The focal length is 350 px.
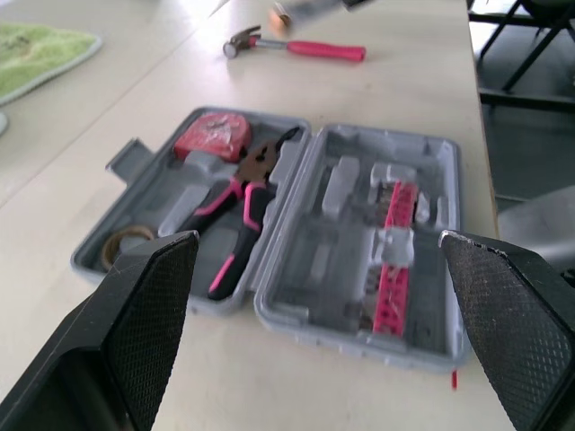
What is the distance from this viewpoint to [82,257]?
0.23 metres

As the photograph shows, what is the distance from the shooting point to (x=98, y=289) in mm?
66

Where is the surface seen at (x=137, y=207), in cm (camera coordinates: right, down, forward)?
(-11.6, -0.2, 27.5)

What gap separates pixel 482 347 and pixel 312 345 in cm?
13.6

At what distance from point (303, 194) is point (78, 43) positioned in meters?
0.43

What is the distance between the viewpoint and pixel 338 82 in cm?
41.4

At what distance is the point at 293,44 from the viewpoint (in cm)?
46.2

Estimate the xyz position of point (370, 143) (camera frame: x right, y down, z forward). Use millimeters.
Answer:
(73, -59, 316)

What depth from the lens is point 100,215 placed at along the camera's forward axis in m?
0.28

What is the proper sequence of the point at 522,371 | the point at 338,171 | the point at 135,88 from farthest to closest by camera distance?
the point at 135,88 > the point at 338,171 > the point at 522,371

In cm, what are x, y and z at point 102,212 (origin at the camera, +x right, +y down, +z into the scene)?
(-14.7, 0.2, 28.3)

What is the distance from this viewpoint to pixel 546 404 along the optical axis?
61mm

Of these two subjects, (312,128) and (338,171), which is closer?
(338,171)

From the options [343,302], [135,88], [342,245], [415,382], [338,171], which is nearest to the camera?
[415,382]

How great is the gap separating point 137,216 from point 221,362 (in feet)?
0.43

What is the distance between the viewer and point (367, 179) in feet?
0.95

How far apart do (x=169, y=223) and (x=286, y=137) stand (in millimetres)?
128

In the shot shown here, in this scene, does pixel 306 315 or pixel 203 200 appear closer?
pixel 306 315

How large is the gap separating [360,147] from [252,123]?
103mm

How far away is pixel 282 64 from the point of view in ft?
1.48

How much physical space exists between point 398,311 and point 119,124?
0.33 m

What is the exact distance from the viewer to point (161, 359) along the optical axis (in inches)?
2.91

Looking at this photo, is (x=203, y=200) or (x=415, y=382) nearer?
(x=415, y=382)
